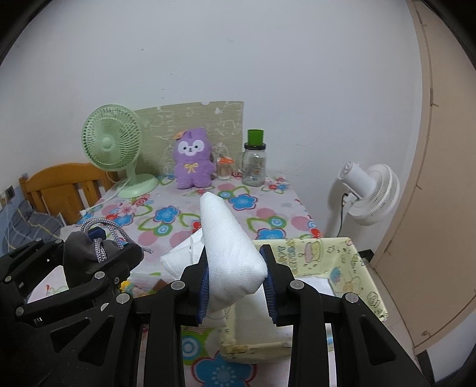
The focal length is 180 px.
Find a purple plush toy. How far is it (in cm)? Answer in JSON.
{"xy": [194, 168], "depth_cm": 58.1}
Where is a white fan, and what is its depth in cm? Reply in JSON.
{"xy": [372, 196], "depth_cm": 57.9}
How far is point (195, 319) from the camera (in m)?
0.064
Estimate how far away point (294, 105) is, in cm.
60.6
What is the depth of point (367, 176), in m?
0.595
